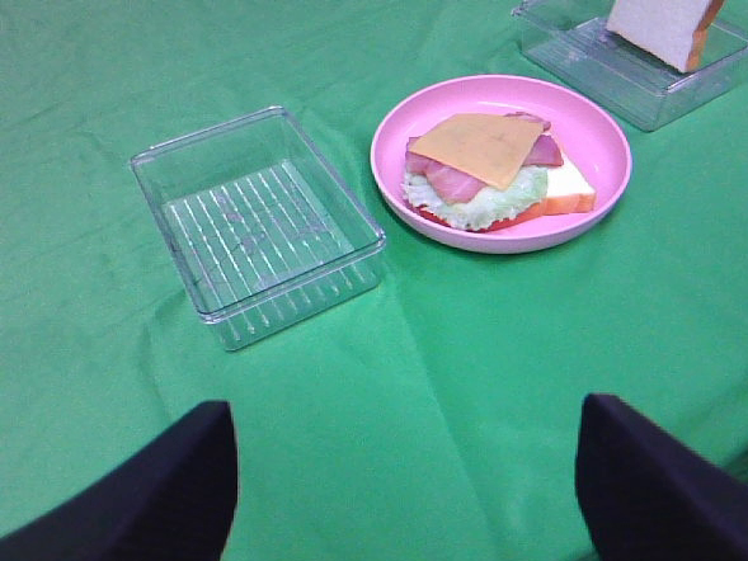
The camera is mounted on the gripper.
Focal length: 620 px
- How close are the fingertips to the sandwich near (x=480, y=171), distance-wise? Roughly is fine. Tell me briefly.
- Around 0.38 m to the sandwich near (x=480, y=171).
